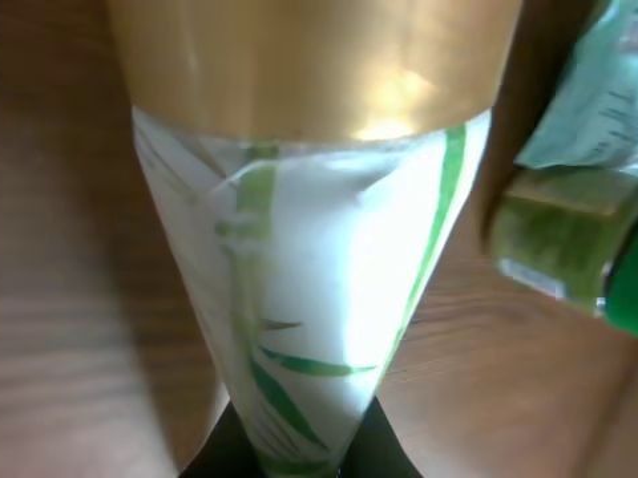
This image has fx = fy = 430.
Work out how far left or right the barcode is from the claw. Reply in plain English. 113 mm to the right to line up with the barcode.
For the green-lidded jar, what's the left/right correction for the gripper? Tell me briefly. 127 mm to the right, more or less.
